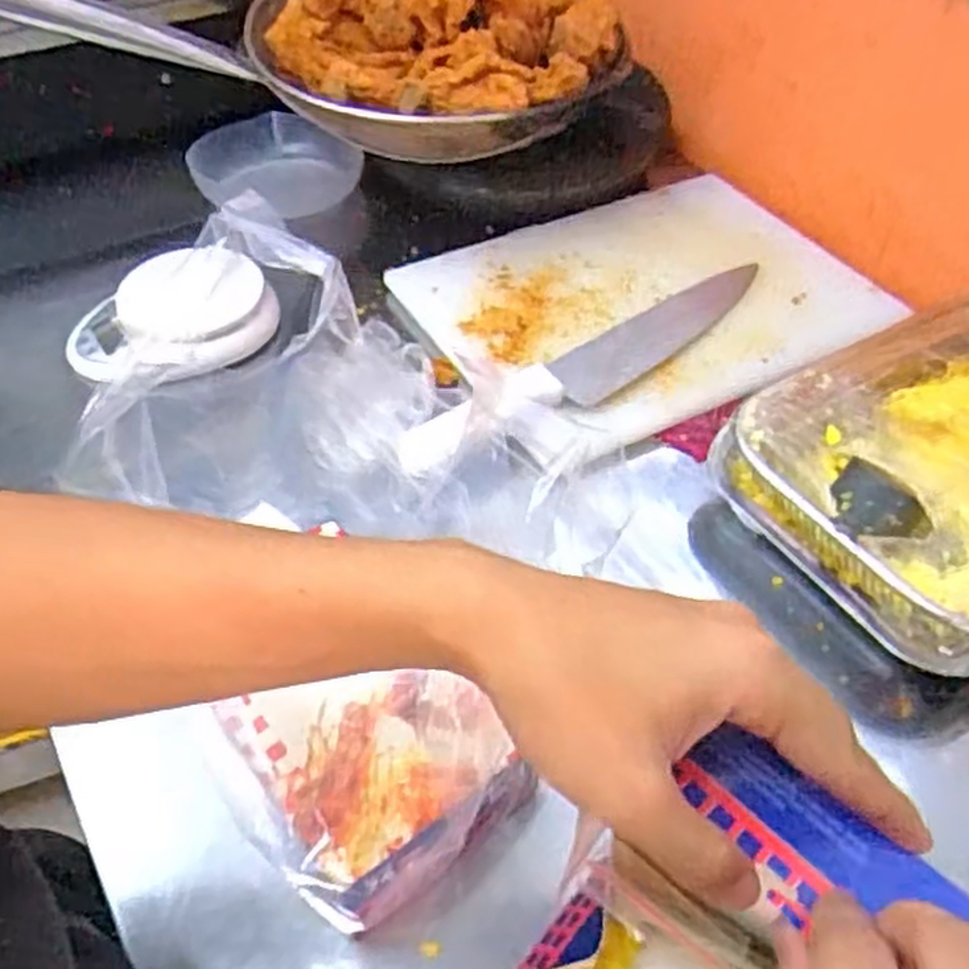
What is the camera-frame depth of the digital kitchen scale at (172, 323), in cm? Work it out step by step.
Opposite edges: (65, 351), (279, 300)
Physical span parallel to the image plane ≈ 17.0 cm
Apparent span = √((279 - 65)² + (351 - 300)²) = 220 px
Focal length ≈ 910 px
Distance = focal length · physical span / apparent span = 910 · 17.0 / 220 = 70.3 cm
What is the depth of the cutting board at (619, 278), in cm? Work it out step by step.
Opposite edges: (384, 278), (906, 314)
Physical span parallel to the image plane ≈ 41.8 cm
Apparent span = √((906 - 384)² + (314 - 278)²) = 523 px
Distance = focal length · physical span / apparent span = 910 · 41.8 / 523 = 72.7 cm
